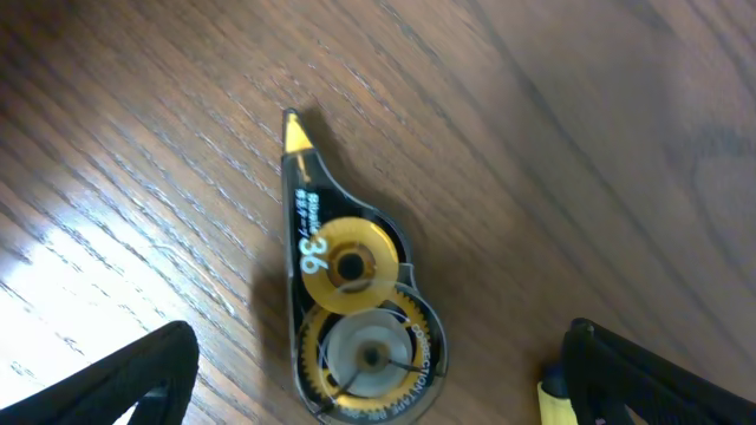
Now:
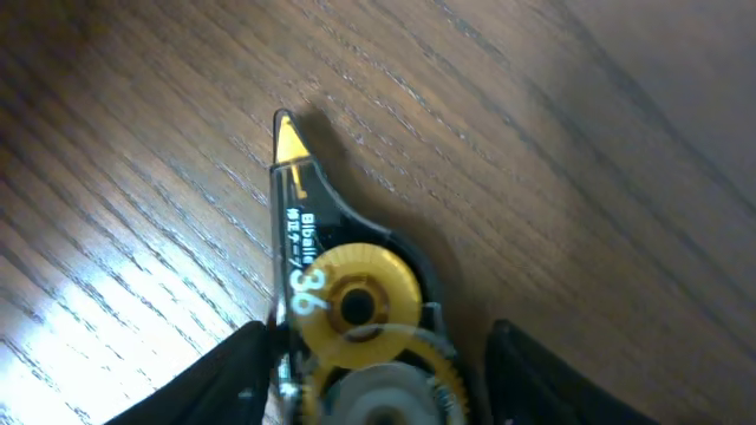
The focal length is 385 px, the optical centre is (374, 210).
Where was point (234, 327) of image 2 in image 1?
[209, 270]
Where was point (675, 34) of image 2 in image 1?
[568, 54]
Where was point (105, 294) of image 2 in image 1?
[91, 240]
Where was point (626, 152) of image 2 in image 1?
[527, 143]
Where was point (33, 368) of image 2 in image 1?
[23, 303]
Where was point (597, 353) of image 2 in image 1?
[495, 295]
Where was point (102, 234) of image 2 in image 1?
[88, 188]
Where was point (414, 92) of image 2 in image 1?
[366, 83]
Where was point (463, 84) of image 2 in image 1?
[406, 79]
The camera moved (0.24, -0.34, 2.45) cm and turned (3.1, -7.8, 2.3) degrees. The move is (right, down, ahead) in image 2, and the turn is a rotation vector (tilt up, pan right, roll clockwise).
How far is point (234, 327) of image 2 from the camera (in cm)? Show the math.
Same point in image 1: (209, 270)
Lens distortion: small
Corrected for the turn = (209, 270) rotated by (-3.1, 7.8, -2.3) degrees = (269, 294)
Shift in x = 269 − 234 = 35 px
Pixels from centre = 269 − 374 = -105 px
Depth = (focal length × move right − pixels from centre × move ahead) / shift = (385 × 0.24 − (-105) × 2.45) / 35 = (92.4 − (-257.25)) / 35 = 349.65 / 35 = 10.0 cm
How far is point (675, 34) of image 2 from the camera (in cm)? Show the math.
Same point in image 1: (568, 54)
Lens distortion: small
Corrected for the turn = (568, 54) rotated by (-3.1, 7.8, -2.3) degrees = (627, 57)
Shift in x = 627 − 675 = -48 px
Pixels from centre = 627 − 374 = 253 px
Depth = (focal length × move right − pixels from centre × move ahead) / shift = (385 × 0.24 − 253 × 2.45) / (-48) = (92.4 − 619.85) / (-48) = -527.45 / (-48) = 11.0 cm
